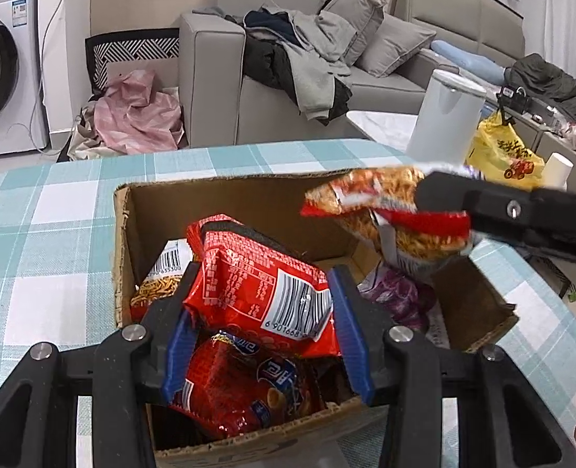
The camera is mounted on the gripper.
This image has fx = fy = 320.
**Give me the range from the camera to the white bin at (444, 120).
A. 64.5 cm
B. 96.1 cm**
A

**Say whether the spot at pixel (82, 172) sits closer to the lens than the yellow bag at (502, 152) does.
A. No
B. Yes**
B

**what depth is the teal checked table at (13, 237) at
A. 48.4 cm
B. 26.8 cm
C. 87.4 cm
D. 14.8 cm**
B

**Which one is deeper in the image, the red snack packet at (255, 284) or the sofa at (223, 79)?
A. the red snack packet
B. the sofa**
B

